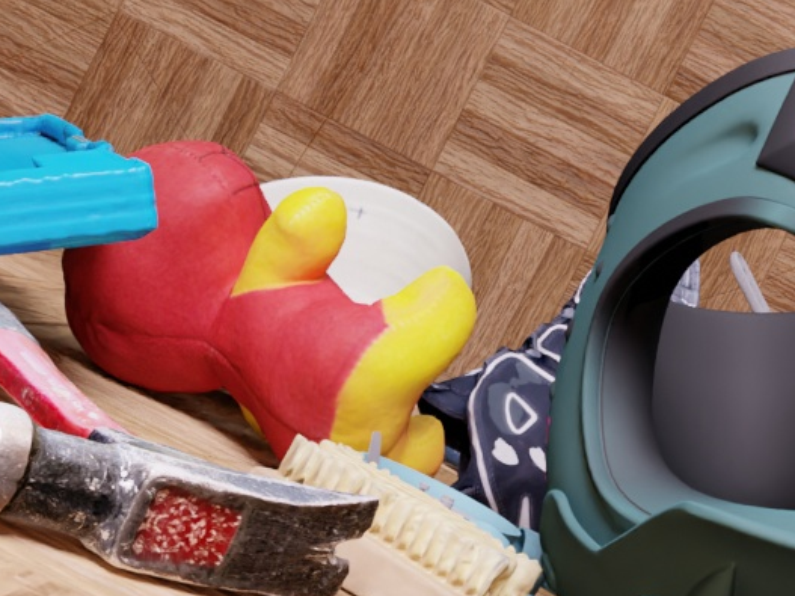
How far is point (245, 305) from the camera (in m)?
0.597
